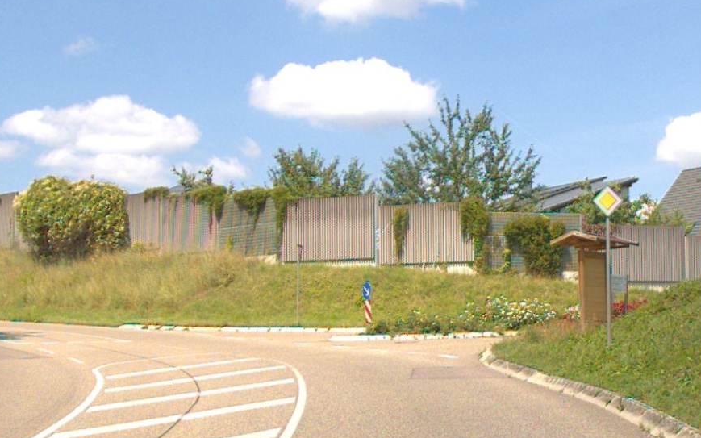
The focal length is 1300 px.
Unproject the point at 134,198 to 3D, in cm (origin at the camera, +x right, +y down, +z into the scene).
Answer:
(-1179, -101, 7416)

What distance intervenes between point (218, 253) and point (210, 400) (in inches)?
1777

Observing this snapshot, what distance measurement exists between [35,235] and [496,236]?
2850 cm

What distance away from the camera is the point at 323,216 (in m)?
63.9

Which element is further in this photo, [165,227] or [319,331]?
[165,227]

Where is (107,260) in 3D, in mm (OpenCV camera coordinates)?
(-12780, 2120, 71450)

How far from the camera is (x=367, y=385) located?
2414 cm

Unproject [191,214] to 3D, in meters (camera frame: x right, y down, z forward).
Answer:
(-8.24, -0.22, 70.13)

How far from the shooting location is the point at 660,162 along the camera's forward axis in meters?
23.9

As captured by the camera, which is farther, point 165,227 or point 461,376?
point 165,227

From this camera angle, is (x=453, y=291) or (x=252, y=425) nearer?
(x=252, y=425)

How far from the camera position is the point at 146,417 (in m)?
18.8

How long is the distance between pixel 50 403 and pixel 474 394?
6.92 metres

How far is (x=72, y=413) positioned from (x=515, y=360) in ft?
32.8

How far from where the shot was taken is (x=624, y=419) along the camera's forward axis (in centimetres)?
1617

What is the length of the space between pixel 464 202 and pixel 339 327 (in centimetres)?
1174

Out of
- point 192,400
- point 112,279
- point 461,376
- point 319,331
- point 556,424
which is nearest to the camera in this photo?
point 556,424

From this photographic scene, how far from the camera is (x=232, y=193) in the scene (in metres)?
80.8

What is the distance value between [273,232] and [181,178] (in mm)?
16733

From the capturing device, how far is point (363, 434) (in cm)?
1558

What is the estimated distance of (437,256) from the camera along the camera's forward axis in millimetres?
61465

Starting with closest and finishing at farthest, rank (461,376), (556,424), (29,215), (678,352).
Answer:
1. (556,424)
2. (678,352)
3. (461,376)
4. (29,215)

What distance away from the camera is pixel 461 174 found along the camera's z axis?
65.6 meters
